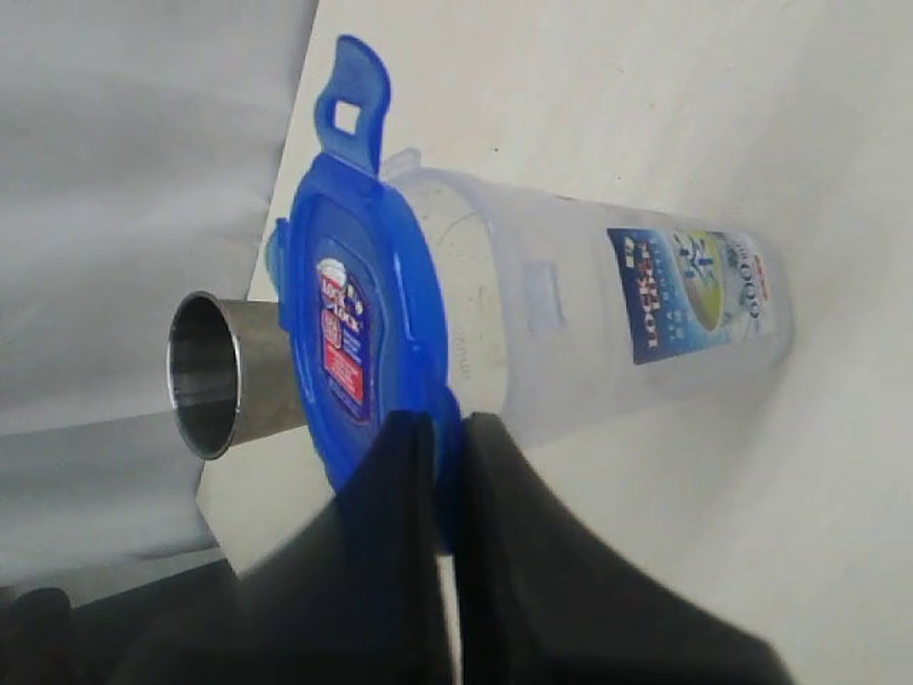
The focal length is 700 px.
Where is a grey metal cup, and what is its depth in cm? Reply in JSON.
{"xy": [210, 378], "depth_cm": 41.9}
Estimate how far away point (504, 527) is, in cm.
7.9
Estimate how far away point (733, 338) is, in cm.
24.1
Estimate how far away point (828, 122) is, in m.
0.259
